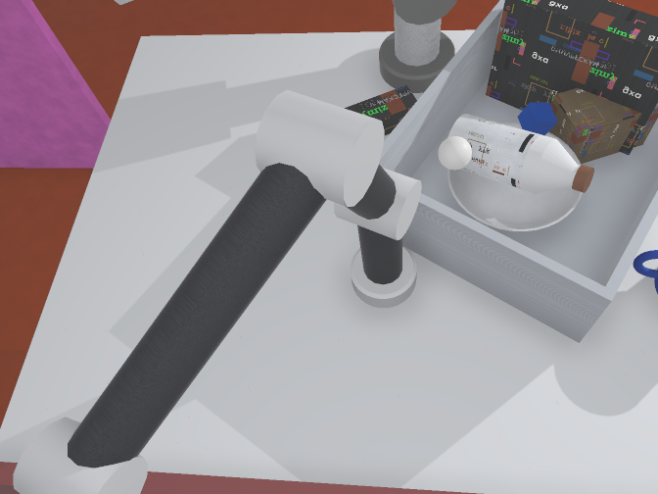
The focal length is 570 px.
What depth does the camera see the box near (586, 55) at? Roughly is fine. The box near (586, 55) sits 69 cm from the camera.
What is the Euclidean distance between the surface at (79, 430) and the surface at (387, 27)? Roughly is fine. From the surface at (79, 430) to the surface at (387, 27) it is 203 cm.
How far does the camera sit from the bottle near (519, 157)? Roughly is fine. The z-distance from the camera to the bottle near (519, 157) is 65 cm.
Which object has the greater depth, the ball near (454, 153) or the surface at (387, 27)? Of the ball near (454, 153) and the surface at (387, 27), the camera is farther from the surface at (387, 27).
